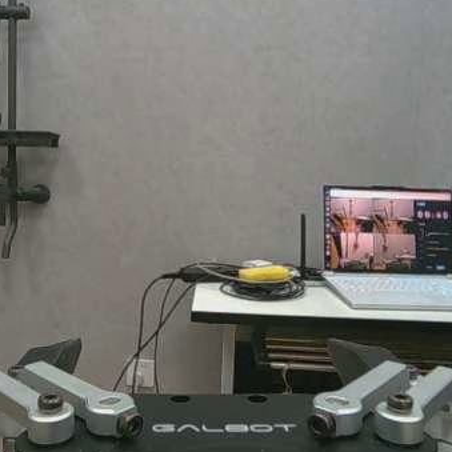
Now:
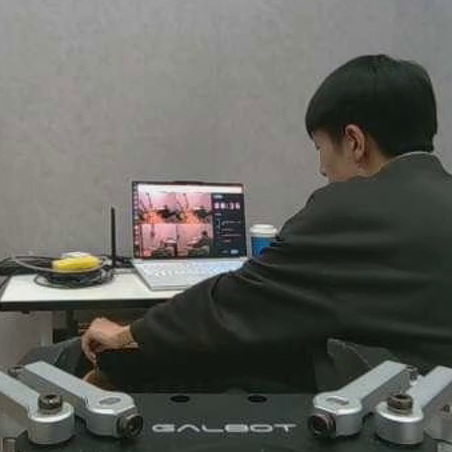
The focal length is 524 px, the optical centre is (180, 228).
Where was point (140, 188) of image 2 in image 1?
[334, 193]
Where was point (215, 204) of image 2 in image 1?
[418, 213]
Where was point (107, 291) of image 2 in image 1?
[297, 305]
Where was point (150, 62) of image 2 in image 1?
[342, 55]
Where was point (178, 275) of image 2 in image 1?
[375, 292]
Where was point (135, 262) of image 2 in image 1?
[326, 274]
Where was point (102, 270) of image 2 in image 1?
[291, 281]
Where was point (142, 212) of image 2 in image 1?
[339, 220]
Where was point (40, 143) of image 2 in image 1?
[223, 145]
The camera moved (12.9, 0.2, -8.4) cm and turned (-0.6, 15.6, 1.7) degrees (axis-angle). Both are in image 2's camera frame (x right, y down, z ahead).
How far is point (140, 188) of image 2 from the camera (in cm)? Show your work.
Match in image 1: (334, 193)
Lens distortion: small
With the camera's turn undone = (334, 193) rotated by (0.6, -15.6, -1.7) degrees = (186, 187)
Shift in x = 186 - 140 = 46 px
Pixels from centre = 186 - 180 = 6 px
Depth = (focal length * move right - pixels from centre * move ahead) / shift = (524 * 12.9 - 6 * (-8.4)) / 46 = (6759.6 - (-50.4)) / 46 = 6810 / 46 = 148.0 cm
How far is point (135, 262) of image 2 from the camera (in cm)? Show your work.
Match in image 1: (326, 274)
Lens distortion: small
With the camera's turn undone = (326, 274) rotated by (0.6, -15.6, -1.7) degrees = (181, 265)
Shift in x = 181 - 135 = 46 px
Pixels from centre = 181 - 180 = 1 px
Depth = (focal length * move right - pixels from centre * move ahead) / shift = (524 * 12.9 - 1 * (-8.4)) / 46 = (6759.6 - (-8.4)) / 46 = 6768 / 46 = 147.1 cm
